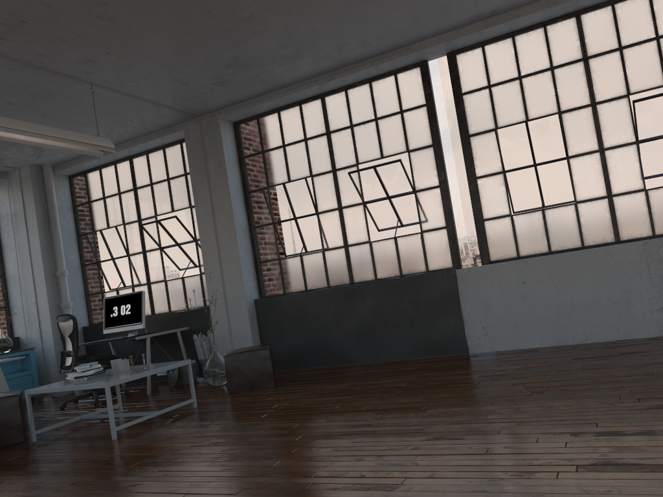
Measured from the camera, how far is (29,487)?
345 centimetres

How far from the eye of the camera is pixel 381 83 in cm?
645

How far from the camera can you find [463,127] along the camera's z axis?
19.8 ft

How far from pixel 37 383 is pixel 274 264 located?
3.70 m

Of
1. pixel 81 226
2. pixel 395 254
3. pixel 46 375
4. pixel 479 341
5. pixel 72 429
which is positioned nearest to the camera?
pixel 72 429

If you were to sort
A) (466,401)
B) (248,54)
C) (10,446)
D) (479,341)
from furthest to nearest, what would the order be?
(479,341)
(248,54)
(10,446)
(466,401)

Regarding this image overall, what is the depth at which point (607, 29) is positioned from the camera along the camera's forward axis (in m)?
5.44

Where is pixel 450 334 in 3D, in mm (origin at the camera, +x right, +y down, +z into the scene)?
(1246, 732, 6020)

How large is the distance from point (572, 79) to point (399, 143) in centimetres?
183

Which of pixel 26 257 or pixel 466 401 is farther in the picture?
pixel 26 257

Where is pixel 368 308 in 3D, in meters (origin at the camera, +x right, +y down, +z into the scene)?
(0.42, 0.49, 6.42)

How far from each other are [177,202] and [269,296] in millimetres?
1912

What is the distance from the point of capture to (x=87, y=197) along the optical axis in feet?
27.8

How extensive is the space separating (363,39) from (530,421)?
13.2 feet

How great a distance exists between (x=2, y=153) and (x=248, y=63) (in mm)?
3804

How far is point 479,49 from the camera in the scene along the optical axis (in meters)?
5.97

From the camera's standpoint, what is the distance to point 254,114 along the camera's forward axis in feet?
23.4

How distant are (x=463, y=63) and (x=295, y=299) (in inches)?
127

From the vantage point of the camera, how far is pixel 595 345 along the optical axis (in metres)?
5.27

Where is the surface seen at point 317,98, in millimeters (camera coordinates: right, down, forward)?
(-164, -1965, 6774)

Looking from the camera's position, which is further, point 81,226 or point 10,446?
point 81,226

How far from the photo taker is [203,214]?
7.18 metres

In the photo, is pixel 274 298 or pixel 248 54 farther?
pixel 274 298
